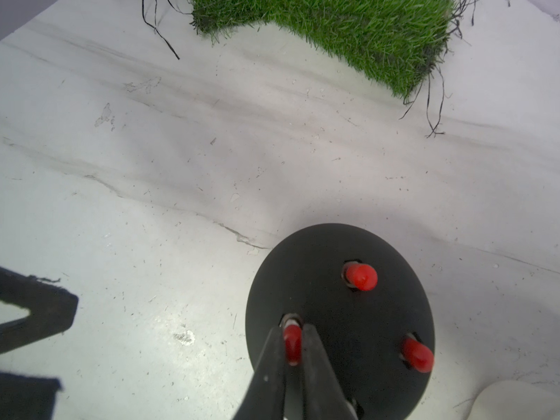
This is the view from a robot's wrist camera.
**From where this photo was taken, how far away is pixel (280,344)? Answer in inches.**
3.3in

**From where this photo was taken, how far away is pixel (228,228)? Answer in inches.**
9.5in

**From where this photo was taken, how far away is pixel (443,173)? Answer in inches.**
9.4in

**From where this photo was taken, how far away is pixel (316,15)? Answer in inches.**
9.3in

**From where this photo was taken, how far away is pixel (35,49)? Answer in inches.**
11.7in

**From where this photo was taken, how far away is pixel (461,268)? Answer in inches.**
8.7in

